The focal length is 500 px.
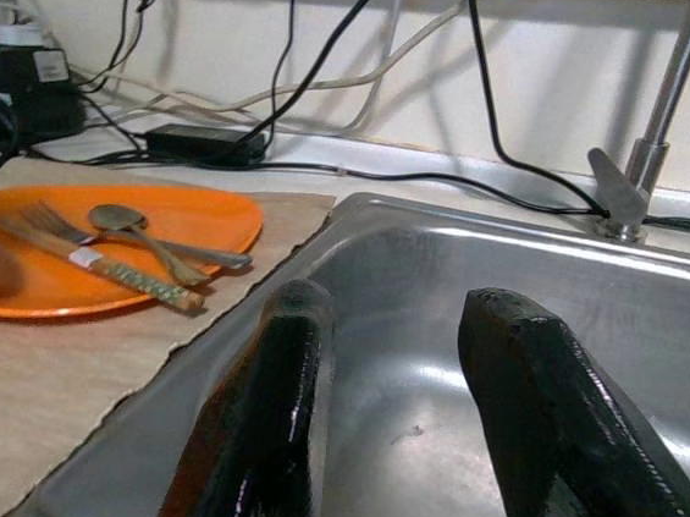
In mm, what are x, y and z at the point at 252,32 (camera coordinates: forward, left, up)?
(555, 104, 253)

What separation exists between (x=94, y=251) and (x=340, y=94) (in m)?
0.324

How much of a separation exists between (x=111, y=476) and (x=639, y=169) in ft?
1.417

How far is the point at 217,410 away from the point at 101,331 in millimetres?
241

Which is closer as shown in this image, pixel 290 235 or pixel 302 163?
pixel 290 235

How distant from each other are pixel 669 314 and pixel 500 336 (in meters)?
0.405

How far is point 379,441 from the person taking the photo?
434 millimetres

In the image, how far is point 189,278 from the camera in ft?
1.025

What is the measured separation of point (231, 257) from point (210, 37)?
1.186 feet

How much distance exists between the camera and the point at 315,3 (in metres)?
0.515

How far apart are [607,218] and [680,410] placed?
0.181m

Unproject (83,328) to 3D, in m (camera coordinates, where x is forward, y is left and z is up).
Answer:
(0.278, 0.147, -0.039)

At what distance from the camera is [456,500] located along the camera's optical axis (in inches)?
15.30

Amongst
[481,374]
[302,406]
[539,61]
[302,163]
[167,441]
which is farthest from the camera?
[302,163]

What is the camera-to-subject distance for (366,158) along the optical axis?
558mm

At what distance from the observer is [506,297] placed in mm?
91

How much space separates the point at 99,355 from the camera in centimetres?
25.6

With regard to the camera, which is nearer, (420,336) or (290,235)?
(290,235)

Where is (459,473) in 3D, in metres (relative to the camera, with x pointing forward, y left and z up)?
(0.410, -0.096, -0.182)

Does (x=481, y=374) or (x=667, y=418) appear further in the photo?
(x=667, y=418)

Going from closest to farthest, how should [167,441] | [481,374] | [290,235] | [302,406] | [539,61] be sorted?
[302,406]
[481,374]
[167,441]
[290,235]
[539,61]

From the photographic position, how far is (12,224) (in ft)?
1.222

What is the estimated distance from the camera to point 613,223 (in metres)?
0.431
